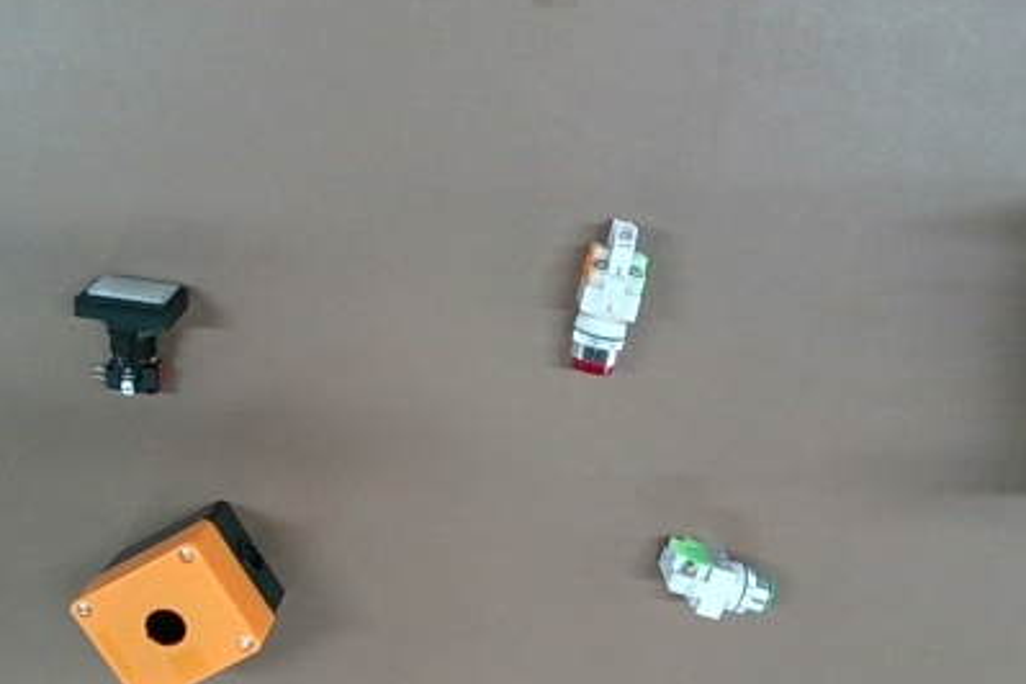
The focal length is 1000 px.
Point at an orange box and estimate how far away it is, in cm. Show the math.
Pixel: (181, 608)
Endpoints: (140, 544), (222, 669)
Size in the image = √((222 − 140)² + (669 − 544)²) = 149 px
Physical size ≈ 8.0 cm
Distance from the camera = focal length × physical size / size in the image = 1000 × 8.0 / 149 = 53.7 cm
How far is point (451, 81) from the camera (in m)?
0.527
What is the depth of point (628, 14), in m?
0.521
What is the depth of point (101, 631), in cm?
52.4
